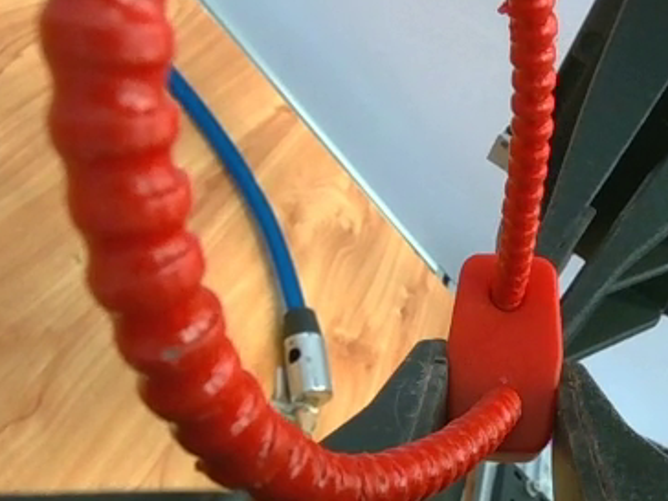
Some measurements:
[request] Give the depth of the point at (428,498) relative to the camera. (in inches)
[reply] approximately 3.4 in
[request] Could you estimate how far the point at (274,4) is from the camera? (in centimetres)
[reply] approximately 71.3 cm
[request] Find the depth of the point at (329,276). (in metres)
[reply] approximately 0.582 m
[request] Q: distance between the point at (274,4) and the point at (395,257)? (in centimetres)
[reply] approximately 24.4 cm
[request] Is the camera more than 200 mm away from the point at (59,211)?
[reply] yes
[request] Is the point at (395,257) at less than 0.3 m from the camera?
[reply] no
